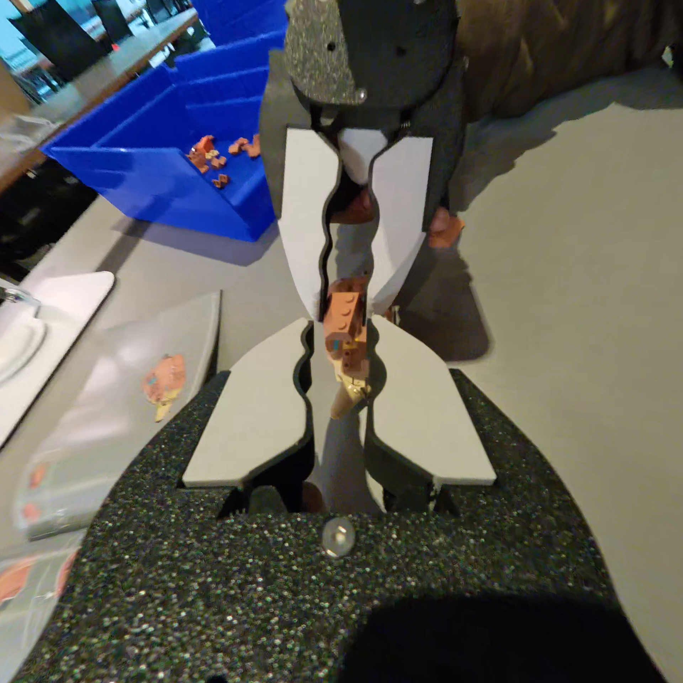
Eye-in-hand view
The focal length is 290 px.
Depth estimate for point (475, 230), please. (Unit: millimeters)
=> 228
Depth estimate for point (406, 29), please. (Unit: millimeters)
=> 120
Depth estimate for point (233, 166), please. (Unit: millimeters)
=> 402
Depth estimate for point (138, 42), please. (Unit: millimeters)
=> 2021
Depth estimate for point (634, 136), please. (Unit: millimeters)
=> 230
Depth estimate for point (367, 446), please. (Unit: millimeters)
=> 75
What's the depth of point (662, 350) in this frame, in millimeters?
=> 151
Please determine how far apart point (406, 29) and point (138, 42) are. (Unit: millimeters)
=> 3109
